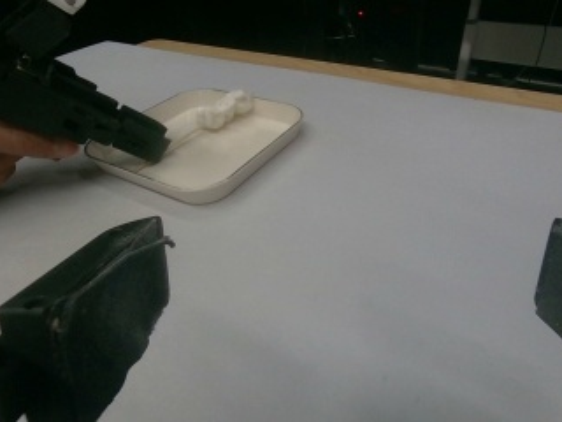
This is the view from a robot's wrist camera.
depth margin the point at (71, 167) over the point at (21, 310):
28.8 cm
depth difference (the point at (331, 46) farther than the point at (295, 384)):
165.9 cm
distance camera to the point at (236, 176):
28.2 cm
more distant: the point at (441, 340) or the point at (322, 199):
the point at (322, 199)
